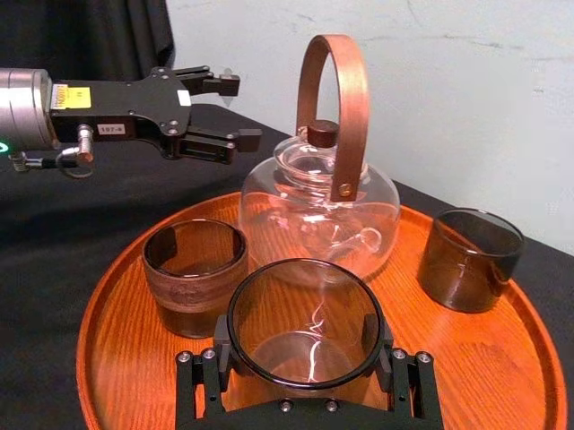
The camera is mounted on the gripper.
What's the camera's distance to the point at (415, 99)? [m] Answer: 0.434 m.
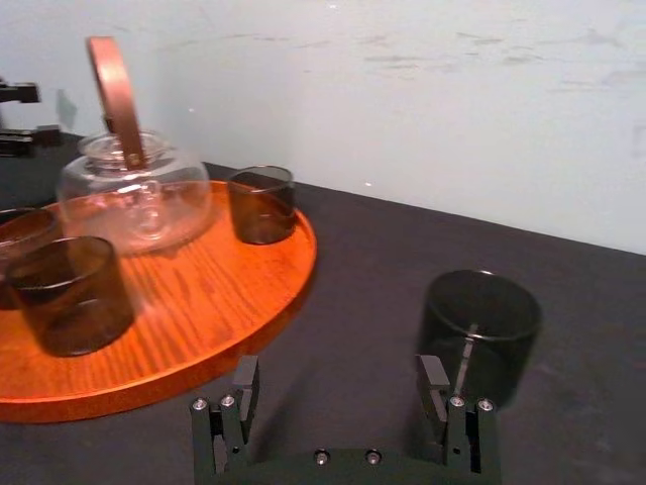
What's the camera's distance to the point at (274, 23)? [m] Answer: 0.472 m.
